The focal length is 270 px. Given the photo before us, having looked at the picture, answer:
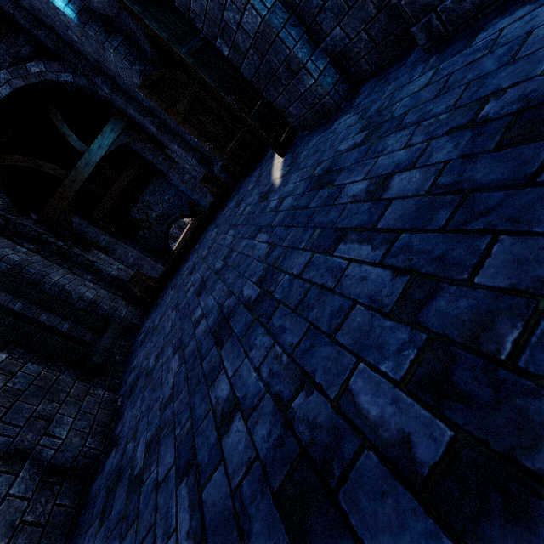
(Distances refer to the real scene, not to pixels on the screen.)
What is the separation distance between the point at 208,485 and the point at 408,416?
1.02 metres

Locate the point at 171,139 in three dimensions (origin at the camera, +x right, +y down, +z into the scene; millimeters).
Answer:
(-3148, -4130, 8500)

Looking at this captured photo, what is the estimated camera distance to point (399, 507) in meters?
0.66

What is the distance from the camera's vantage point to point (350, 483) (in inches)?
30.4

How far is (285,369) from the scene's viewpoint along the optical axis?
1286 mm

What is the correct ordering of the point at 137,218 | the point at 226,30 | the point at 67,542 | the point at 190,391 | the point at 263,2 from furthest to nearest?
1. the point at 137,218
2. the point at 226,30
3. the point at 263,2
4. the point at 67,542
5. the point at 190,391

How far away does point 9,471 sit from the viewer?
2391mm

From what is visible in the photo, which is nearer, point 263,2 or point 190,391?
point 190,391

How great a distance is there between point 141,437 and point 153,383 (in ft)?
2.15

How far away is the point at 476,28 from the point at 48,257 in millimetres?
9344

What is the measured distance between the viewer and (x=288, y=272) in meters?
1.83

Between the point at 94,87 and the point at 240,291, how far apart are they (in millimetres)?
9065

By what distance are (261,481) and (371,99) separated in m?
2.93

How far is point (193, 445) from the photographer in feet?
5.08

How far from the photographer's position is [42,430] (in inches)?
102

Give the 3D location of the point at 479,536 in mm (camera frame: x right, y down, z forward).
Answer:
(405, 516, 530)

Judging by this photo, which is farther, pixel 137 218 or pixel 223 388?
pixel 137 218

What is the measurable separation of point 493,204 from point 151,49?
6.18m

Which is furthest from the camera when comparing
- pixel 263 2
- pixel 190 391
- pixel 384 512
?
pixel 263 2

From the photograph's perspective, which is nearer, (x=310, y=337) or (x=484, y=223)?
(x=484, y=223)

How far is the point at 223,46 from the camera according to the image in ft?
10.8

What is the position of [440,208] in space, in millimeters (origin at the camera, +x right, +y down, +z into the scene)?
(673, -253, 1085)

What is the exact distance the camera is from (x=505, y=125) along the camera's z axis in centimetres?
106
